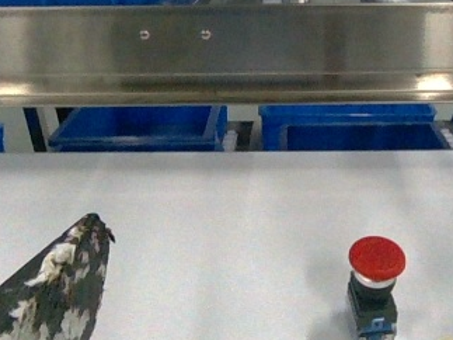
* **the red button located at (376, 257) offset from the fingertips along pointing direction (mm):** 199
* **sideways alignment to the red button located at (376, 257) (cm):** 4.8 right
